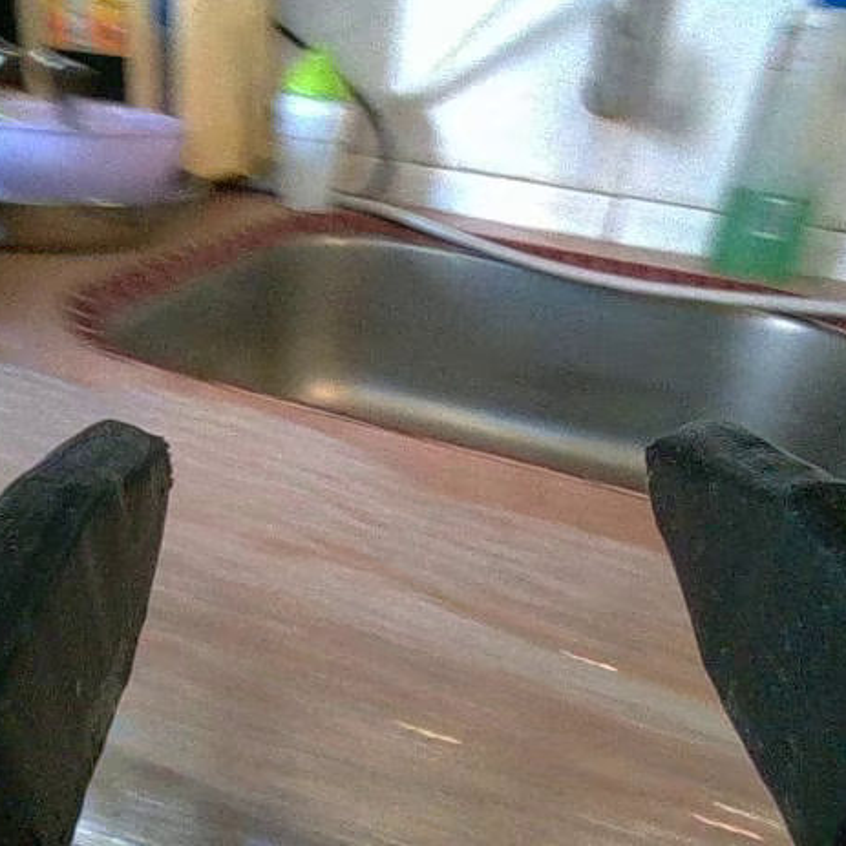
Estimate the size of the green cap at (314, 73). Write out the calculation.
Real size ≈ 4.0 cm
Opposite edges: (288, 69), (342, 78)
Size in the image = √((342 - 288)² + (78 - 69)²) = 55 px
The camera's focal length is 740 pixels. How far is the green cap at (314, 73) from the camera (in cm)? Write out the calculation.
Distance = focal length × real size / size in the image = 740 × 4.0 / 55 = 53.8 cm
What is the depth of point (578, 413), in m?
0.557
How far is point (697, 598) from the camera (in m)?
0.091
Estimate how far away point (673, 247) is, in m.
0.581
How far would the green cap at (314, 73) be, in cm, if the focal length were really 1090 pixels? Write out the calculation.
Distance = focal length × real size / size in the image = 1090 × 4.0 / 55 = 79.3 cm
